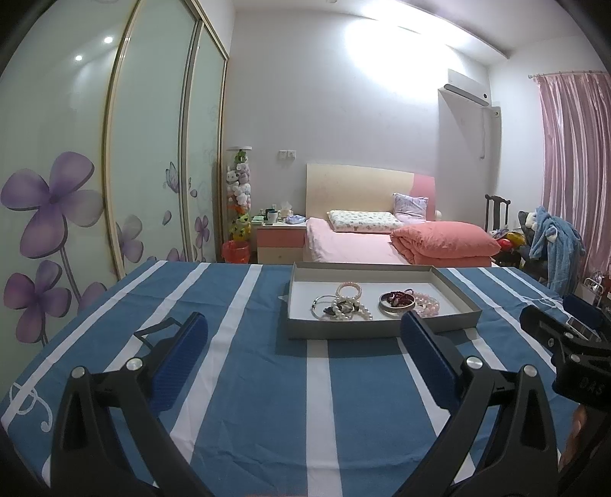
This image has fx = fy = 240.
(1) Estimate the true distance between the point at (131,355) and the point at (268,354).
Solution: ~0.19 m
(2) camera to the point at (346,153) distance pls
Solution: ~2.25 m
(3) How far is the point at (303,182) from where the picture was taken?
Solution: ~2.32 m
